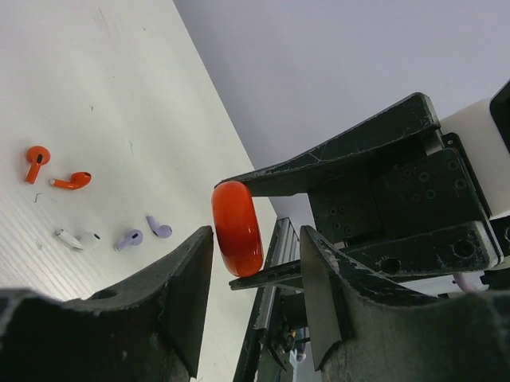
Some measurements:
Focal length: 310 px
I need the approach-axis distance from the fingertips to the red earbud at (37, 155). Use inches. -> 3.7 inches.
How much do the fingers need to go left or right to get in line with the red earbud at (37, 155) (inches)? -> 6.7 inches to the left.
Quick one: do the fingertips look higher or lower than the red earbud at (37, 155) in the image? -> Lower.
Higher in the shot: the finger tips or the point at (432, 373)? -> The finger tips.
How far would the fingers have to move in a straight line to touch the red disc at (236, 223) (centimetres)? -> 1.3 centimetres.
